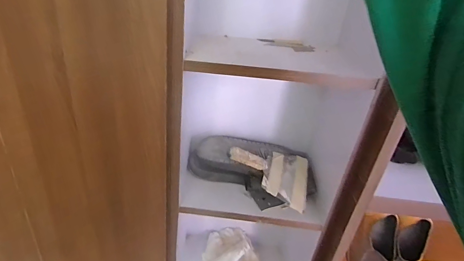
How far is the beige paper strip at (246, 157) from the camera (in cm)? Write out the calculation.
Opposite edges: (229, 151), (267, 166)
True span ≈ 9.9 cm
Apparent span = sqrt((267 - 229)^2 + (166 - 151)^2) = 41 px
Focal length ≈ 260 px
Depth = focal length * true span / apparent span = 260 * 9.9 / 41 = 62.8 cm
